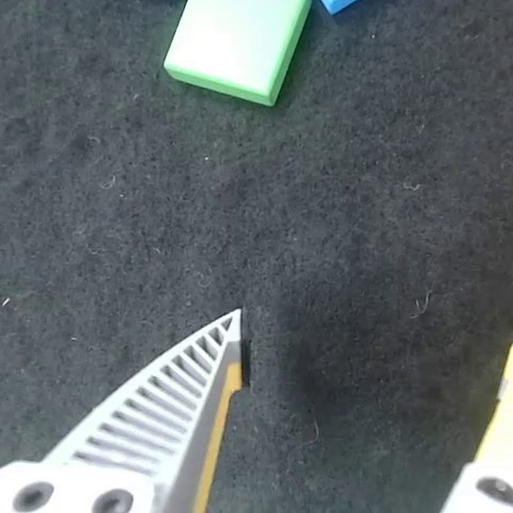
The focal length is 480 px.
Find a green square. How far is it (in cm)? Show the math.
Location: (234, 44)
Edges: (179, 21), (293, 55)
Apparent size = √((293 - 179)² + (55 - 21)²) = 119 px
True size ≈ 3.6 cm
Depth = focal length × true size / apparent size = 480 × 3.6 / 119 = 14.5 cm
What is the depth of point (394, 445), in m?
0.129
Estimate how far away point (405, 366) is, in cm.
13.1
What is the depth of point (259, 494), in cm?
13.4
